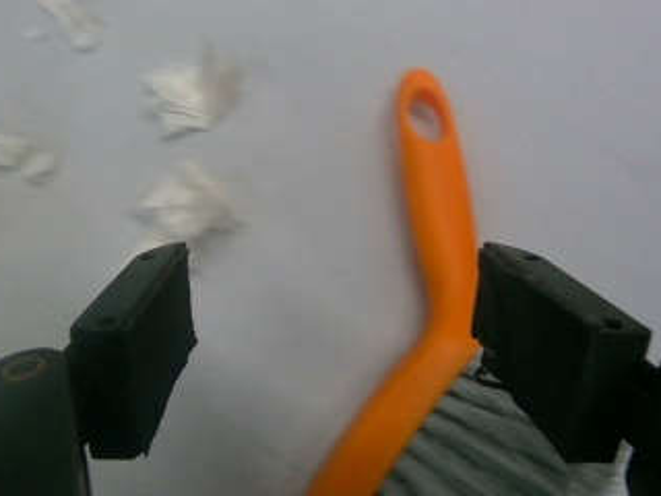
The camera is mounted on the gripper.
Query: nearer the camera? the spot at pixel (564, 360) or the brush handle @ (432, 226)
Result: the spot at pixel (564, 360)
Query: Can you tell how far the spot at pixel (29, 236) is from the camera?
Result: about 6.7 inches
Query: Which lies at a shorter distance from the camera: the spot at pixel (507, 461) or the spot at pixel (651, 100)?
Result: the spot at pixel (507, 461)
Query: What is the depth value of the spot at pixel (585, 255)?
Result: about 7.2 inches
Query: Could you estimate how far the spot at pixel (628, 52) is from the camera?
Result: about 8.3 inches
